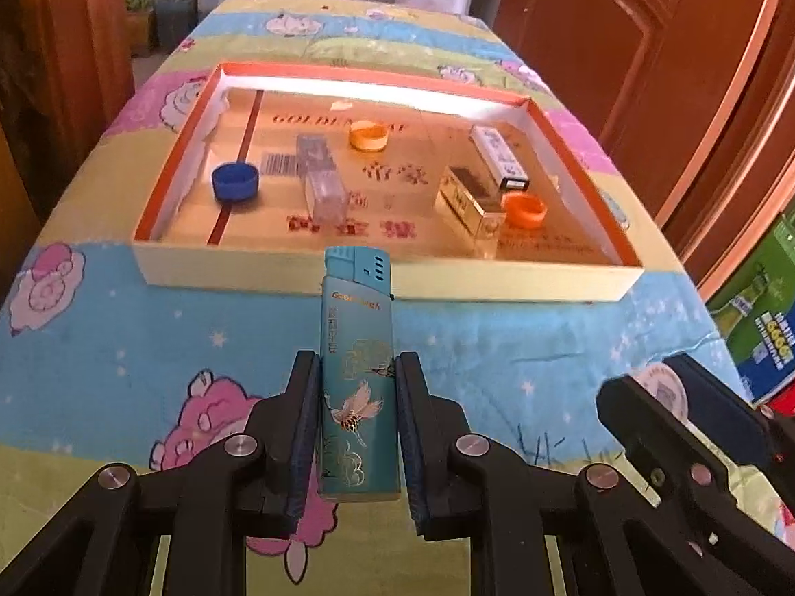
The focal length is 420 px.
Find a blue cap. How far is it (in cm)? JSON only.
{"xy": [366, 266], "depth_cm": 13.9}
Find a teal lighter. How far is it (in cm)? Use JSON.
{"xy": [358, 449], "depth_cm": 10.6}
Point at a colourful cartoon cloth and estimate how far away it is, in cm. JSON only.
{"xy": [99, 365], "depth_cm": 17.1}
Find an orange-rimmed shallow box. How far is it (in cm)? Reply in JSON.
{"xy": [278, 105], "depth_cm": 34.9}
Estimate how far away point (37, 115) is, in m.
0.228
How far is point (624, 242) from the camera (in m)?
0.248
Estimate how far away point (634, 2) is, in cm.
58.9
